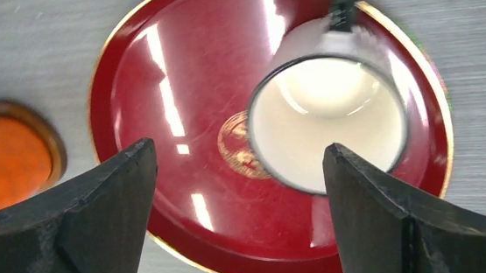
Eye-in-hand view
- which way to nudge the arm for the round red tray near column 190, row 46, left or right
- Left
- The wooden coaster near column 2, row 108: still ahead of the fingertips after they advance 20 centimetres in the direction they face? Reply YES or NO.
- NO
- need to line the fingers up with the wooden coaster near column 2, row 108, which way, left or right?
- Left
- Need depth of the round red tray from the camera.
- 30.8 centimetres
